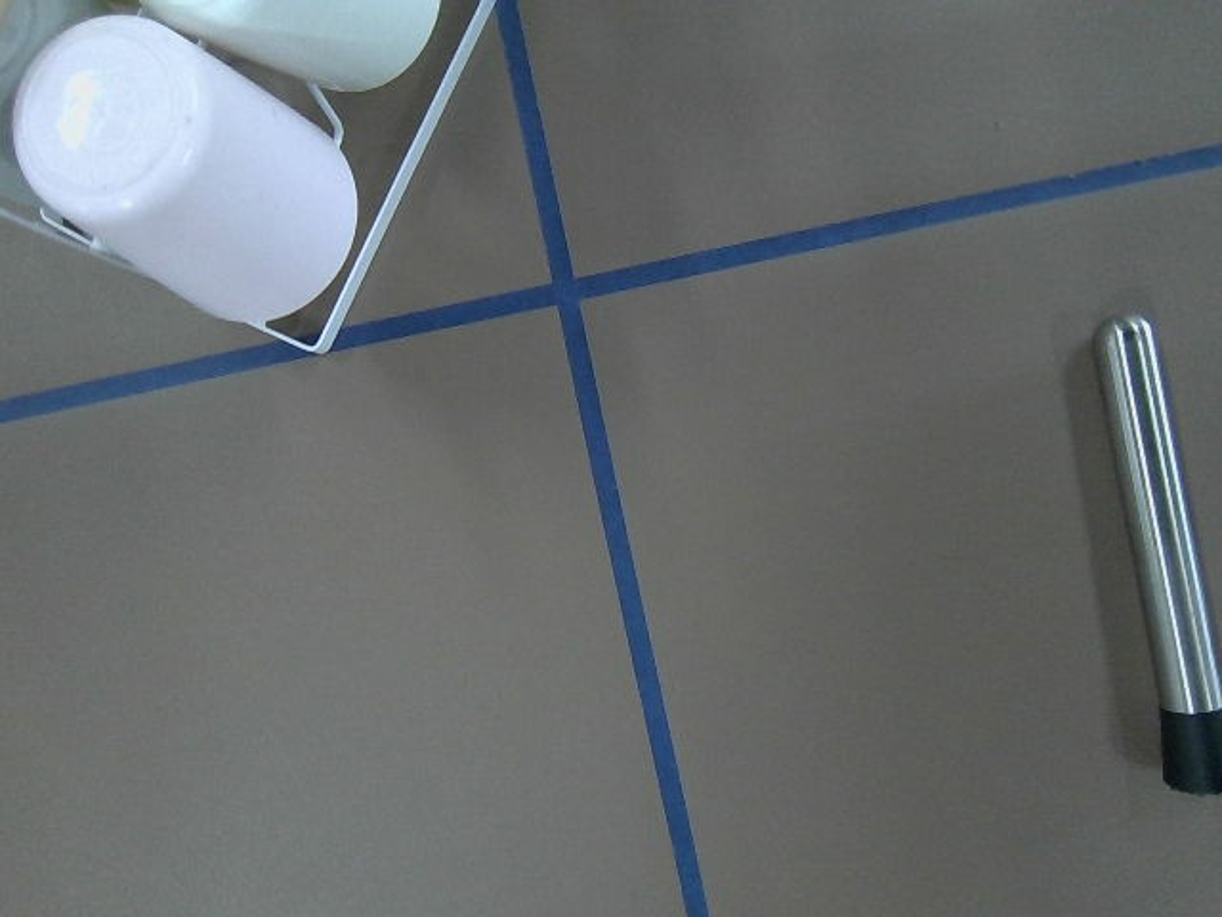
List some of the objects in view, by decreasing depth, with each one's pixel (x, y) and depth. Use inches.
- white wire rack: [384, 174]; 15.5 in
- silver metal tube: [1179, 619]; 15.2 in
- white plastic cup: [191, 172]; 9.3 in

